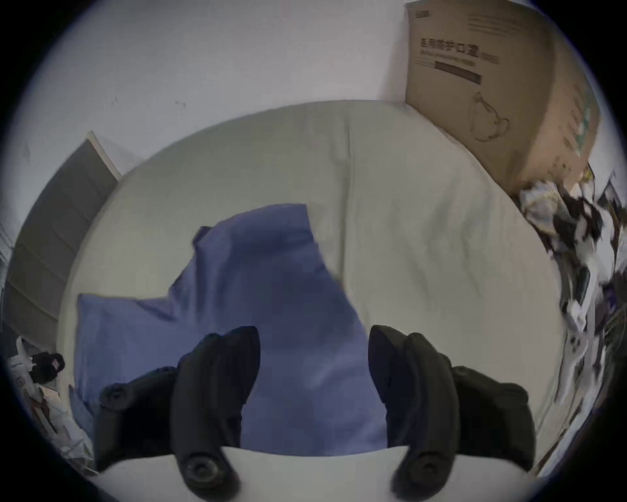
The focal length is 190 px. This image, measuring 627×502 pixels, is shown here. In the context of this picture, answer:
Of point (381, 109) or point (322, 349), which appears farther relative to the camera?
point (381, 109)

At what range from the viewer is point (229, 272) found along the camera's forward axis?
0.730ft

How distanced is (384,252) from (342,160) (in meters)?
0.192

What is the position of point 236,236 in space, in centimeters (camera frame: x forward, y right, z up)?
(23.1, -10.2, 2.0)

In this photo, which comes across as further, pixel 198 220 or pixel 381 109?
pixel 381 109

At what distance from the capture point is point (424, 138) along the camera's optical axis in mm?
343

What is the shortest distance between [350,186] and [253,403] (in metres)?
0.291

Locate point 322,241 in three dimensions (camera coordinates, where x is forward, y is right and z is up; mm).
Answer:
(213, 11, 12)

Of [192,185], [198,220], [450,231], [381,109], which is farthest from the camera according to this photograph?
[381,109]

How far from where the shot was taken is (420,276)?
178 mm

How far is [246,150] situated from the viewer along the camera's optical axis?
1.215 ft

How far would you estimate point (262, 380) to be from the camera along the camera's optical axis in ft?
0.506

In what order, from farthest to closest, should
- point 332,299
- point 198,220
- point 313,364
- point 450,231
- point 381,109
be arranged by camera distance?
point 381,109 → point 198,220 → point 450,231 → point 332,299 → point 313,364

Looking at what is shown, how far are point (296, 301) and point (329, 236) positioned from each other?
0.083m

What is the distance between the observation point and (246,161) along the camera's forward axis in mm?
339

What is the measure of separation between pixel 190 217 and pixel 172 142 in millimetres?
694

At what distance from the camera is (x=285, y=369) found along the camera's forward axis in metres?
0.147

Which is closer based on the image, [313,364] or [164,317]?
[313,364]

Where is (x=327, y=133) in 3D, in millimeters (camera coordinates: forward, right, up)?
(367, 31, 267)

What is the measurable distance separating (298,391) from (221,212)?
0.257 metres

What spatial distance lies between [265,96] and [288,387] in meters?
0.824

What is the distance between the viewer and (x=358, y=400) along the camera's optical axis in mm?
123

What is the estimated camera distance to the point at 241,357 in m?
0.084
